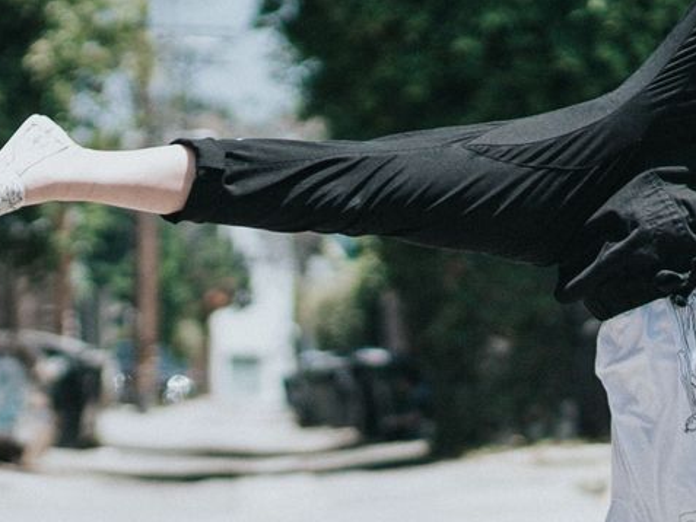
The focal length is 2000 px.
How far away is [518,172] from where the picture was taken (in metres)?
3.37

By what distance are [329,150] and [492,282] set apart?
64.5ft

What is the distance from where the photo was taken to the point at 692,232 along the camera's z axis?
10.9ft

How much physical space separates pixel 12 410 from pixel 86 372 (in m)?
5.77

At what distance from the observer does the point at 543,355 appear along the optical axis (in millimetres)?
23136

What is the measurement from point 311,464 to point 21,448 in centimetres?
434

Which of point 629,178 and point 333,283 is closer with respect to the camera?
point 629,178

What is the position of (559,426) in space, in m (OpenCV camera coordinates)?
(2.44, 1.91, 23.02)

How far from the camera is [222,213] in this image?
328cm

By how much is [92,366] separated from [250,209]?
26537mm

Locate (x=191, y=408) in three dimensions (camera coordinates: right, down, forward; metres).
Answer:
(-5.59, 5.33, 72.83)

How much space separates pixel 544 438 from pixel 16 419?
6007 millimetres

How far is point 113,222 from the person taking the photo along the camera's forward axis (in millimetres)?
58301

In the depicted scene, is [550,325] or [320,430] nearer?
[550,325]

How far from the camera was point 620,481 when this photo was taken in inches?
138

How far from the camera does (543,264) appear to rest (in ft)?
11.9

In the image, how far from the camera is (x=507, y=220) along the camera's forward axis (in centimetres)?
339

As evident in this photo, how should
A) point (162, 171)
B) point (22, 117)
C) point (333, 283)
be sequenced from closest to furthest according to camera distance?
point (162, 171)
point (22, 117)
point (333, 283)

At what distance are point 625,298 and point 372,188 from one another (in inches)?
18.6

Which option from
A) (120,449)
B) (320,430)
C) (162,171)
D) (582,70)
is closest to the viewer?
(162,171)

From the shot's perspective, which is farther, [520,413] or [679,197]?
[520,413]

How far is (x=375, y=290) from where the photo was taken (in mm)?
40803

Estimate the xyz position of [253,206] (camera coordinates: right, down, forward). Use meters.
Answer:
(-0.15, -0.09, 3.29)
